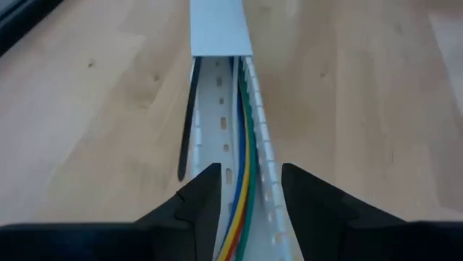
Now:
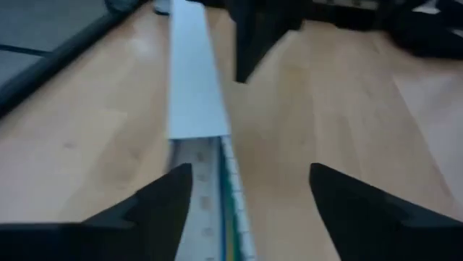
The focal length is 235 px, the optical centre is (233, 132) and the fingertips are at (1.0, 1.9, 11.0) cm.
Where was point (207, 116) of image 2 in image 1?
[230, 33]
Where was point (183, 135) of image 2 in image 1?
[205, 53]
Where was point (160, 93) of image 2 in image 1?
[178, 16]
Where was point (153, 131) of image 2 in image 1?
[173, 55]
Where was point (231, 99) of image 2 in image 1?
[253, 28]
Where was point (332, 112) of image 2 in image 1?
[356, 48]
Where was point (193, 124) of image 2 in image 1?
[218, 40]
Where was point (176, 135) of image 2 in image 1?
[199, 53]
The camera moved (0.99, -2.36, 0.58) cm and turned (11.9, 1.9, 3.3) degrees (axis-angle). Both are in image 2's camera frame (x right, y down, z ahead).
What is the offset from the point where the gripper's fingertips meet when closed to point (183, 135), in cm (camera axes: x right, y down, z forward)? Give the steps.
Same point in image 1: (205, 53)
Lens distortion: small
With the camera's turn undone = (205, 53) rotated by (-11.9, -1.9, -3.3) degrees = (196, 106)
Shift in y = 106 − 135 = -29 px
Pixels from centre = 106 − 132 = -26 px
Depth = (focal length × move down − pixels from centre × move ahead) / shift = (235 × (-2.36) − (-26) × 0.58) / (-29) = (-554.6 − (-15.08)) / (-29) = -539.52 / (-29) = 18.6 cm
Right of the camera = (x − centre x) × depth / focal length = (183 − 233) × 18.6 / 235 = -4.0 cm
Down from the camera = (y − centre y) × depth / focal length = (135 − 132) × 18.6 / 235 = 0.2 cm
Offset = (right, down, depth) − fingertips = (-4.0, 0.2, 18.6) − (1.0, 1.9, 11.0) = (-5.0, -1.7, 7.6) cm
Between the fingers? no
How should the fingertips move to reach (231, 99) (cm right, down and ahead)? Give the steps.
Same point in image 1: (253, 28)
Lens distortion: small
With the camera's turn undone = (253, 28) rotated by (-11.9, -1.9, -3.3) degrees = (240, 82)
Shift in y = 82 − 99 = -17 px
Pixels from centre = 82 − 132 = -50 px
Depth = (focal length × move down − pixels from centre × move ahead) / shift = (235 × (-2.36) − (-50) × 0.58) / (-17) = (-554.6 − (-29)) / (-17) = -525.6 / (-17) = 30.9 cm
Right of the camera = (x − centre x) × depth / focal length = (231 − 233) × 30.9 / 235 = -0.3 cm
Down from the camera = (y − centre y) × depth / focal length = (99 − 132) × 30.9 / 235 = -4.3 cm
Offset = (right, down, depth) − fingertips = (-0.3, -4.3, 30.9) − (1.0, 1.9, 11.0) = (-1.3, -6.2, 19.9) cm
Between the fingers? no
